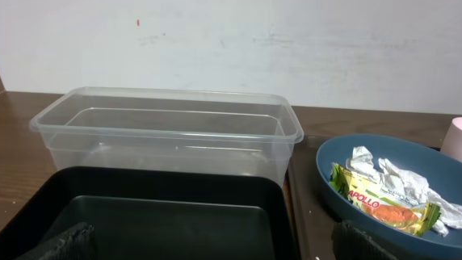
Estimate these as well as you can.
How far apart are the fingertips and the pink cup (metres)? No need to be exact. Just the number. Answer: 0.41
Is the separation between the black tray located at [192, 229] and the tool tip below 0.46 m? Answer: Yes
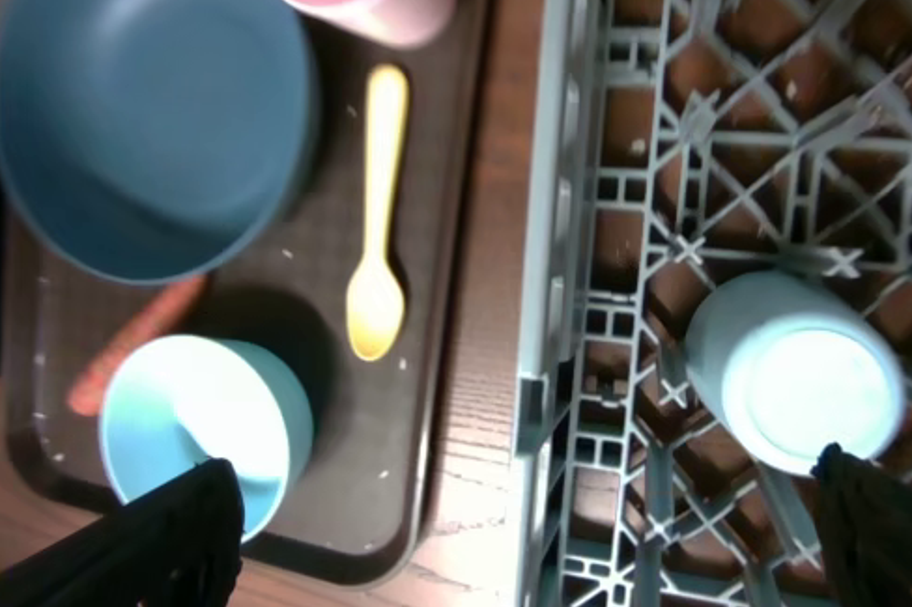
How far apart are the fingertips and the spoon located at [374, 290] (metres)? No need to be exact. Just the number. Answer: 0.26
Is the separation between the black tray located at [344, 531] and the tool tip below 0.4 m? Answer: Yes
